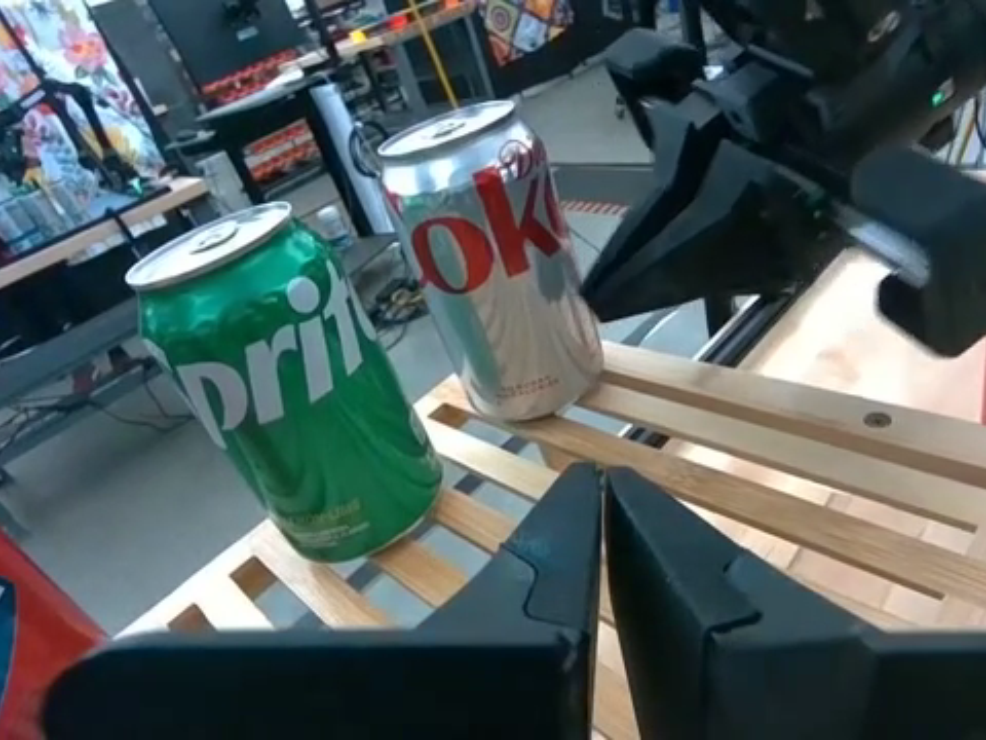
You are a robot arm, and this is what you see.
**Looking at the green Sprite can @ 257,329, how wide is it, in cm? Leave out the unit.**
6.1

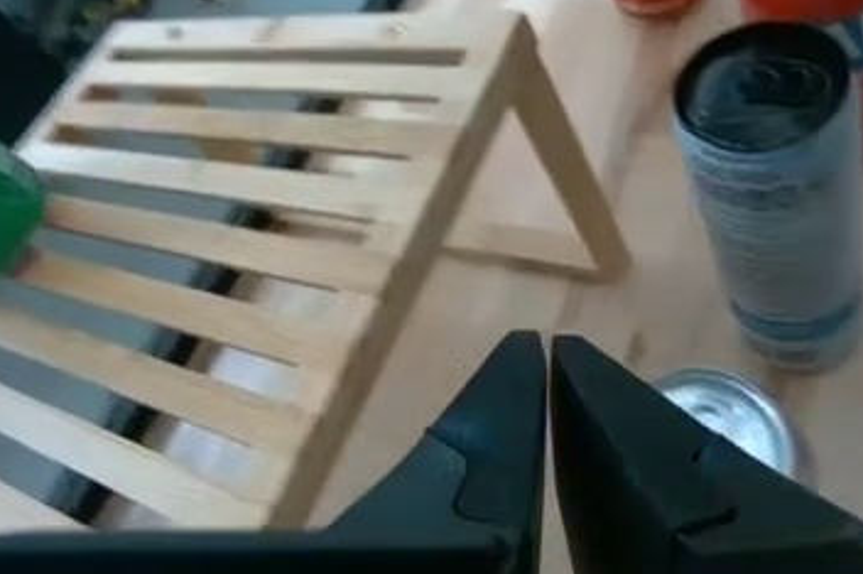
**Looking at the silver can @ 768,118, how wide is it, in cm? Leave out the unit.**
5.4

